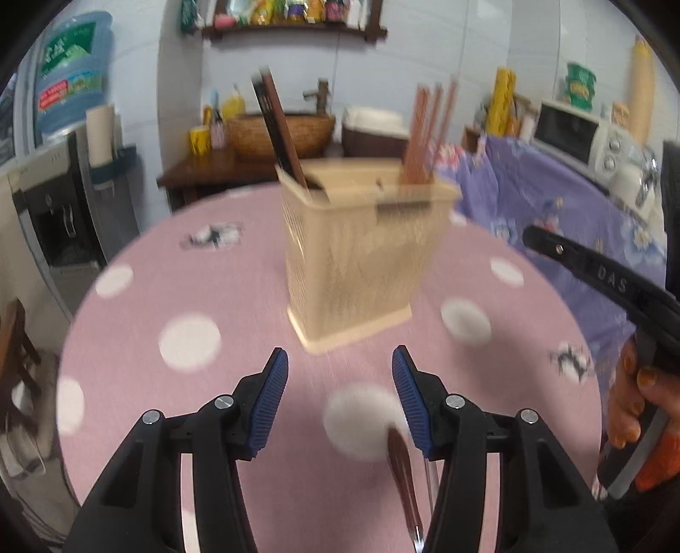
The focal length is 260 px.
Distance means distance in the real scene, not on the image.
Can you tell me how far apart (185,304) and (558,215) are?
3.206 ft

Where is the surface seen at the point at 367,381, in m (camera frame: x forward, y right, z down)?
(0.229, 0.025, 0.088)

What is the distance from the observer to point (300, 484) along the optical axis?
0.151 m

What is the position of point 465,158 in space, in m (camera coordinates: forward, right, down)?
(0.724, 0.416, -0.423)

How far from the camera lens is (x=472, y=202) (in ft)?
2.487

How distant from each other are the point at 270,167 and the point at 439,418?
2.494ft

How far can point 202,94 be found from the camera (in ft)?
2.589

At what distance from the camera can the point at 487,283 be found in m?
0.364

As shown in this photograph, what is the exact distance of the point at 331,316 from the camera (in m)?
0.225

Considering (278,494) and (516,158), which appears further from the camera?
(516,158)

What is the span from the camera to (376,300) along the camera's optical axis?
24.4cm

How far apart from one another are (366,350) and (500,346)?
17.1 centimetres

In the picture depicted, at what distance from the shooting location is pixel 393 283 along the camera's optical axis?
0.236m

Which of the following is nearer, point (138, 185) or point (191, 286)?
point (191, 286)

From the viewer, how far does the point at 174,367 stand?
20.8 centimetres

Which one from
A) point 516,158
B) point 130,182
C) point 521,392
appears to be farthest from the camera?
point 516,158

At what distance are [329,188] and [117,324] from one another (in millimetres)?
292
